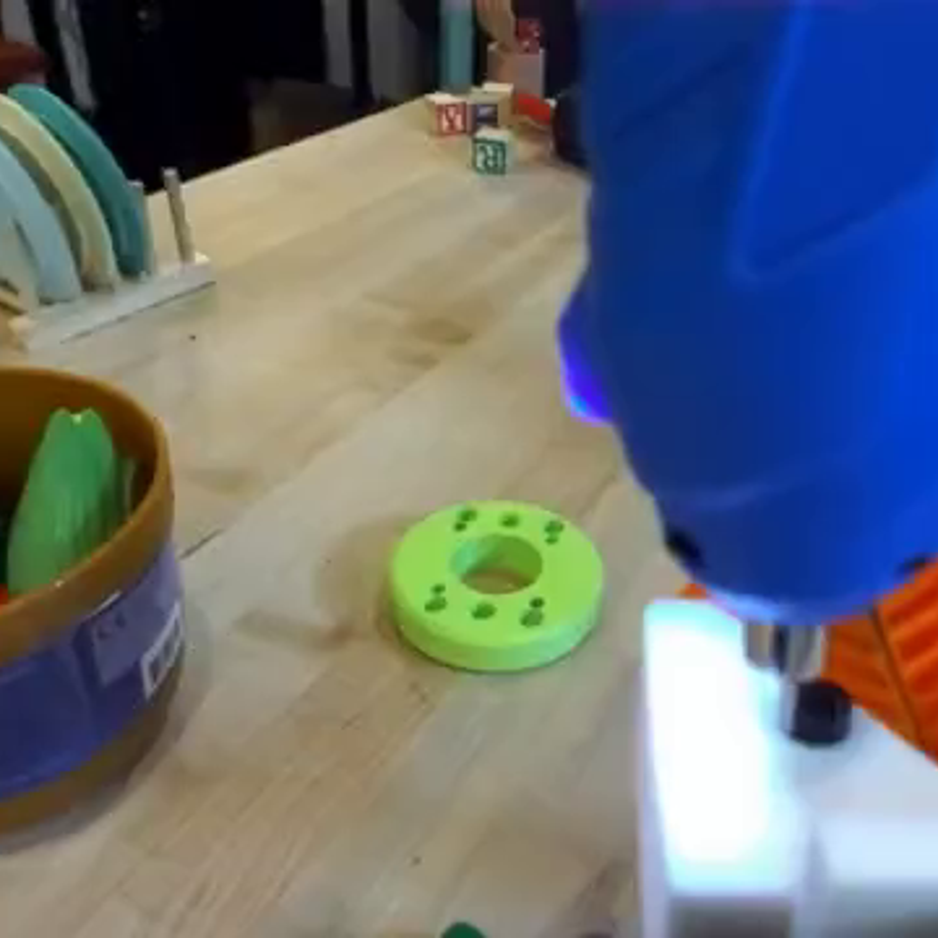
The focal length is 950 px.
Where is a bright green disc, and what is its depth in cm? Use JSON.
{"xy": [496, 579], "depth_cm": 40.5}
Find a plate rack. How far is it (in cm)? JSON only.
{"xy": [113, 306], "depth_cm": 55.2}
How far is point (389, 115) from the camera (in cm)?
92.6
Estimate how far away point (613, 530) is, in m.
0.446
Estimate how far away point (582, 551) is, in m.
0.402
